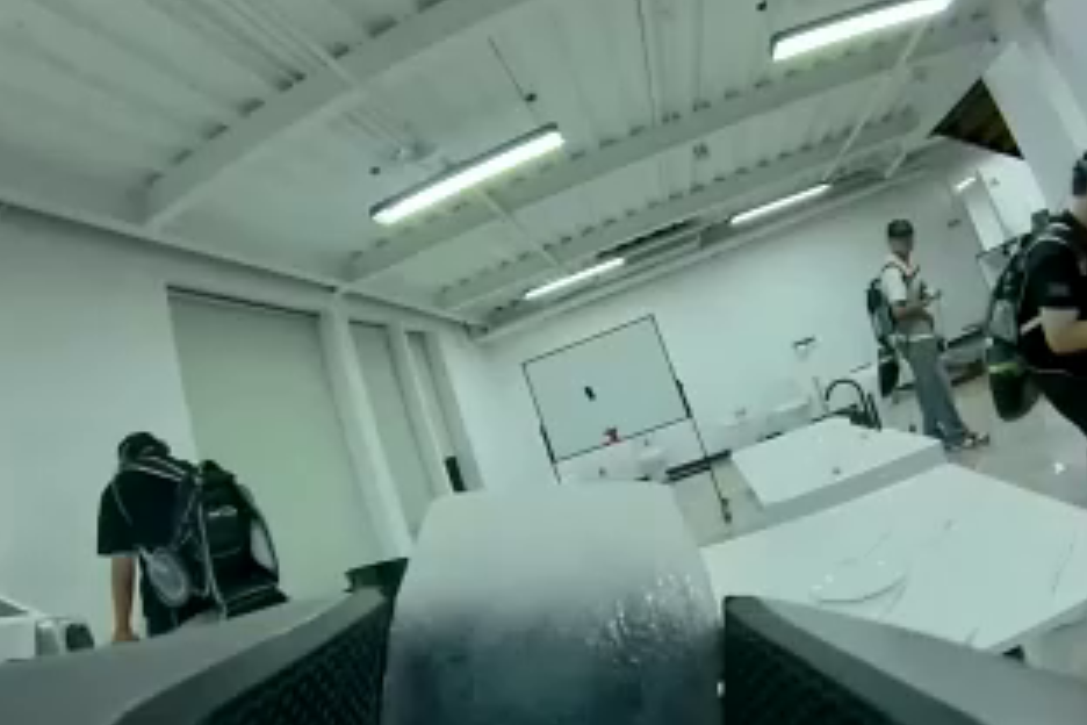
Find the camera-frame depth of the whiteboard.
The depth at the whiteboard is 434 centimeters.
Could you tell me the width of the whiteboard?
The width across the whiteboard works out to 117 centimeters.
